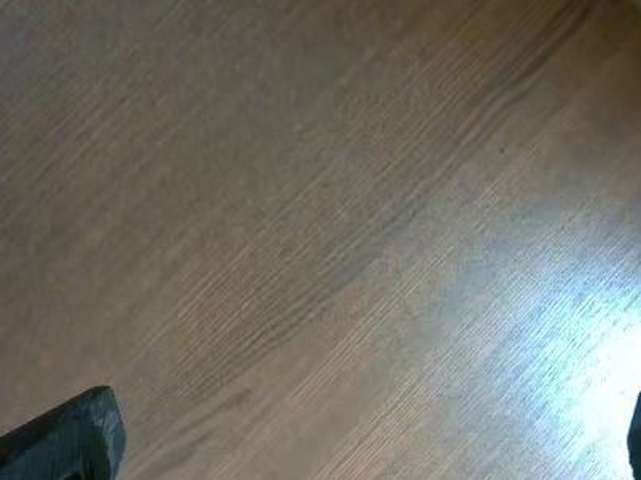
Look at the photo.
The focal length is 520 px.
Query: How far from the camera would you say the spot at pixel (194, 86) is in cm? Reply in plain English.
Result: The camera is 33.2 cm from the spot at pixel (194, 86).
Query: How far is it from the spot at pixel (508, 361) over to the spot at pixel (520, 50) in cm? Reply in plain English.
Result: I'd say 21.2 cm.
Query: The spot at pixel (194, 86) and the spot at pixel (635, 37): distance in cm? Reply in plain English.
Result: That's roughly 30.2 cm.
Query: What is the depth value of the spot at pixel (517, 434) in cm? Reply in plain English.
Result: The camera is 34.0 cm from the spot at pixel (517, 434).
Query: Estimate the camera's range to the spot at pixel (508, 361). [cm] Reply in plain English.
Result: That's 33.9 cm.
